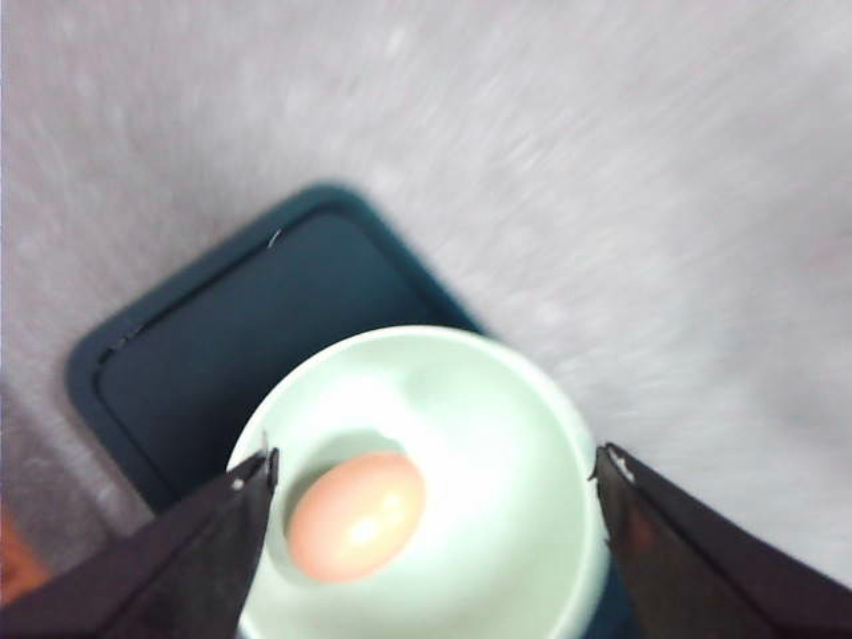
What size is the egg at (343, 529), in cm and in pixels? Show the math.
True size ≈ 5.8 cm
Edge pixels: (302, 571), (411, 462)
Size in pixels = √((411 − 302)² + (571 − 462)²) = 154 px
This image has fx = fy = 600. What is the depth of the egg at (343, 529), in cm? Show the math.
Depth = focal length × true size ÷ size in pixels = 600 × 5.8 ÷ 154 = 22.6 cm
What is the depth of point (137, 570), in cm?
8.1
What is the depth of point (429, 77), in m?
0.347
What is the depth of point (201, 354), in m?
0.281
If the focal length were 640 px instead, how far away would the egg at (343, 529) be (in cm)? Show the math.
Depth = focal length × true size ÷ size in pixels = 640 × 5.8 ÷ 154 = 24.1 cm
